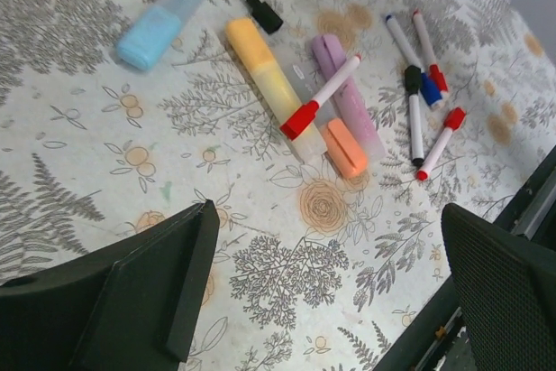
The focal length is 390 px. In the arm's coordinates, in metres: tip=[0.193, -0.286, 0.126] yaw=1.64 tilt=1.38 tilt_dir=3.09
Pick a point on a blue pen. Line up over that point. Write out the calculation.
Blue pen: pixel (146, 41)
Going straight down, the gripper lands at: (233, 261)
Error right in the image ≈ -0.078 m
Error up in the image ≈ 0.123 m
Image right, in the arm's axes = (cos(yaw), sin(yaw)) = (cos(1.64), sin(1.64)) = (-0.069, 0.998)
Image up, in the arm's axes = (-sin(yaw), cos(yaw)) = (-0.998, -0.069)
Move = error right × image right + error up × image up = -0.078 × (-0.069, 0.998) + 0.123 × (-0.998, -0.069) = (-0.117, -0.086) m
Target = tip + move = (0.193, -0.286) + (-0.117, -0.086) = (0.076, -0.372) m
Distance to move = √((-0.117)² + (-0.086)²) = 0.145 m
Already lined up (within 0.02 m)? 0.145 ≥ 0.02, so no
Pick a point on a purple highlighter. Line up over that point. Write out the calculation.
Purple highlighter: pixel (326, 45)
Going straight down, the gripper lands at: (233, 261)
Error right in the image ≈ 0.051 m
Error up in the image ≈ 0.180 m
Image right, in the arm's axes = (cos(yaw), sin(yaw)) = (cos(1.64), sin(1.64)) = (-0.069, 0.998)
Image up, in the arm's axes = (-sin(yaw), cos(yaw)) = (-0.998, -0.069)
Move = error right × image right + error up × image up = 0.051 × (-0.069, 0.998) + 0.180 × (-0.998, -0.069) = (-0.183, 0.038) m
Target = tip + move = (0.193, -0.286) + (-0.183, 0.038) = (0.010, -0.248) m
Distance to move = √((-0.183)² + 0.038²) = 0.187 m
Already lined up (within 0.02 m)? 0.187 ≥ 0.02, so no
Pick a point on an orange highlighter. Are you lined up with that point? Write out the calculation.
Orange highlighter: pixel (252, 50)
Going straight down, the gripper lands at: (233, 261)
Error right in the image ≈ -0.011 m, after correcting for the viewing angle (in raw pixels, the point is right of the landing spot)
Error up in the image ≈ 0.146 m
Image right, in the arm's axes = (cos(yaw), sin(yaw)) = (cos(1.64), sin(1.64)) = (-0.069, 0.998)
Image up, in the arm's axes = (-sin(yaw), cos(yaw)) = (-0.998, -0.069)
Move = error right × image right + error up × image up = -0.011 × (-0.069, 0.998) + 0.146 × (-0.998, -0.069) = (-0.145, -0.021) m
Target = tip + move = (0.193, -0.286) + (-0.145, -0.021) = (0.048, -0.307) m
Distance to move = √((-0.145)² + (-0.021)²) = 0.147 m
Lined up (within 0.02 m)? 0.147 ≥ 0.02, so no
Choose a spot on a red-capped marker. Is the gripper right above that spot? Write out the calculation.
Red-capped marker: pixel (456, 115)
Going straight down, the gripper lands at: (233, 261)
Error right in the image ≈ 0.204 m
Error up in the image ≈ 0.163 m
Image right, in the arm's axes = (cos(yaw), sin(yaw)) = (cos(1.64), sin(1.64)) = (-0.069, 0.998)
Image up, in the arm's axes = (-sin(yaw), cos(yaw)) = (-0.998, -0.069)
Move = error right × image right + error up × image up = 0.204 × (-0.069, 0.998) + 0.163 × (-0.998, -0.069) = (-0.177, 0.192) m
Target = tip + move = (0.193, -0.286) + (-0.177, 0.192) = (0.016, -0.094) m
Distance to move = √((-0.177)² + 0.192²) = 0.261 m
Lined up (within 0.02 m)? 0.261 ≥ 0.02, so no
